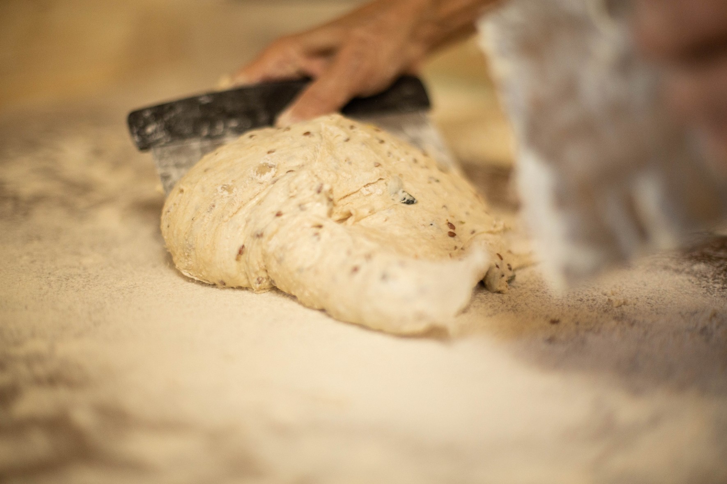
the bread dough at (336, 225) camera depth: 0.276 meters
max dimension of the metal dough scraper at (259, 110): 0.156 meters
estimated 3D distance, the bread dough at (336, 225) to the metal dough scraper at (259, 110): 0.118 meters
